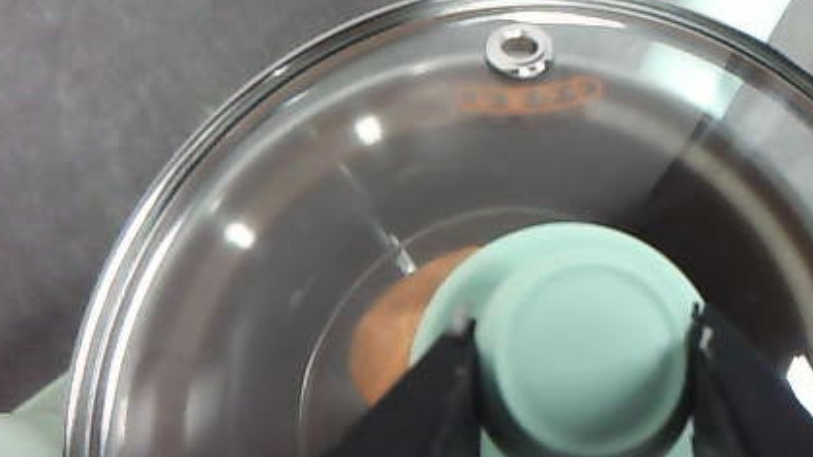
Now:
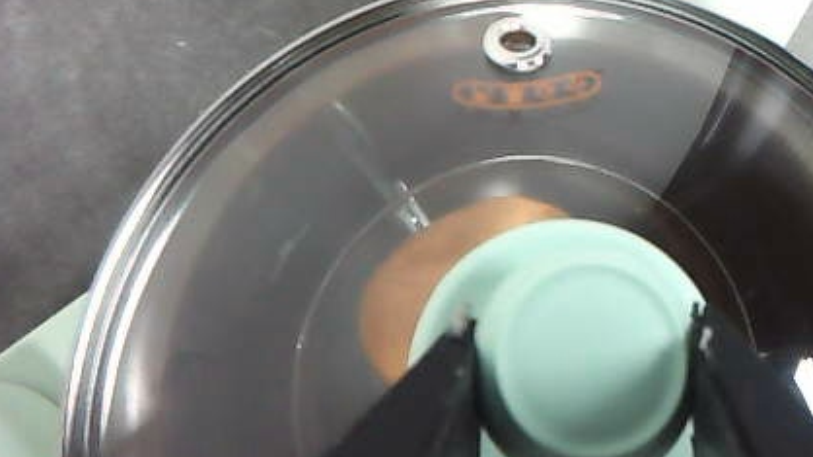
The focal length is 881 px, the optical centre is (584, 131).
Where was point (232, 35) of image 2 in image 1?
hidden
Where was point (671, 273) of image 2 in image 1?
moved
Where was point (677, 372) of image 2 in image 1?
moved
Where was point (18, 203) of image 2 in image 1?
[64, 257]
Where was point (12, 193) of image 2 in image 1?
[59, 248]
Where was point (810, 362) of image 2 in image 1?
hidden
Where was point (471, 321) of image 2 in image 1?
on the gripper
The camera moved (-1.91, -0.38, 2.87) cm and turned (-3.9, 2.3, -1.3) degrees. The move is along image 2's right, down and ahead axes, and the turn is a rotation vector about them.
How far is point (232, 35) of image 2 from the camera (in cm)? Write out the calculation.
Match in image 1: hidden, so can't triangulate
Estimated depth ≈ 31.5 cm
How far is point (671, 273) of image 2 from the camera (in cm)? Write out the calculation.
Match in image 1: it moved, so can't triangulate
Estimated depth ≈ 12.4 cm
